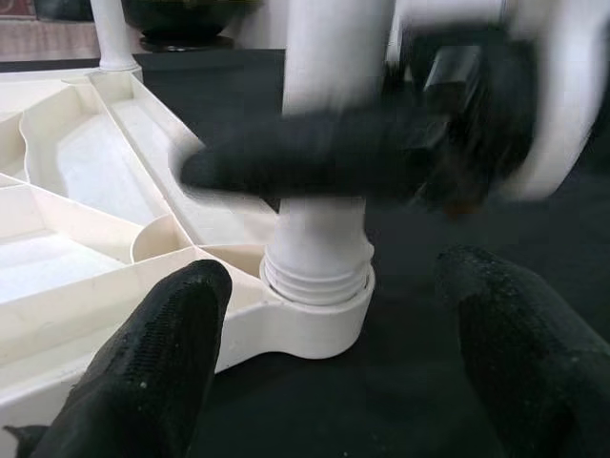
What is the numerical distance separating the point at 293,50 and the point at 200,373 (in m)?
0.11

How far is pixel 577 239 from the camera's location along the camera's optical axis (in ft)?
1.05

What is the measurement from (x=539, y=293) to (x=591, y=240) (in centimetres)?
31.2

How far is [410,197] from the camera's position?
108 millimetres

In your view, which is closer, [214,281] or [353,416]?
[214,281]

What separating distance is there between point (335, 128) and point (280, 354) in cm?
13.1

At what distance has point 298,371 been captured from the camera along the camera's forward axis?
18.6 centimetres

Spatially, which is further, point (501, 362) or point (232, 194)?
point (232, 194)

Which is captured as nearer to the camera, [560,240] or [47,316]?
[47,316]

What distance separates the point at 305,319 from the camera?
172 mm

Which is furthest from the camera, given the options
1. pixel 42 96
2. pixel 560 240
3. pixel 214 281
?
pixel 42 96

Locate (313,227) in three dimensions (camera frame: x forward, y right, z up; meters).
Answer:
(0.156, 0.000, 0.001)

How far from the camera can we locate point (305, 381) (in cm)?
18.3

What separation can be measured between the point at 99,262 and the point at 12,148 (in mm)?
160

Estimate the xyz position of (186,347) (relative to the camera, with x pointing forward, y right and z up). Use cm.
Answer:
(7.1, -2.3, -2.2)

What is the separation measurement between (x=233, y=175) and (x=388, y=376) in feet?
0.45

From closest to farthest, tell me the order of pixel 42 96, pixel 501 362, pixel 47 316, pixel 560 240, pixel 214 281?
pixel 501 362 < pixel 214 281 < pixel 47 316 < pixel 560 240 < pixel 42 96

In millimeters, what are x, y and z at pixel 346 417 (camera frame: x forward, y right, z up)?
(170, 15, -82)

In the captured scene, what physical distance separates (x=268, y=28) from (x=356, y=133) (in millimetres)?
1025

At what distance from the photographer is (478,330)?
0.254 ft

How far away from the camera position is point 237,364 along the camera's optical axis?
0.19 meters

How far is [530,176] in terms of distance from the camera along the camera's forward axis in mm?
100

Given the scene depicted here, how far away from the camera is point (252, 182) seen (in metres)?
0.10
